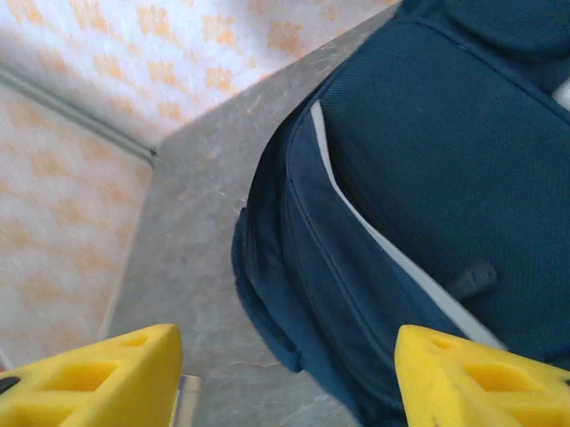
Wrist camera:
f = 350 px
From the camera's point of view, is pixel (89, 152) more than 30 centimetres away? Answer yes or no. Yes.
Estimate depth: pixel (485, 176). 19.0 centimetres.
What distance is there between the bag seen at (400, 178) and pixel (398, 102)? 5.6 centimetres.
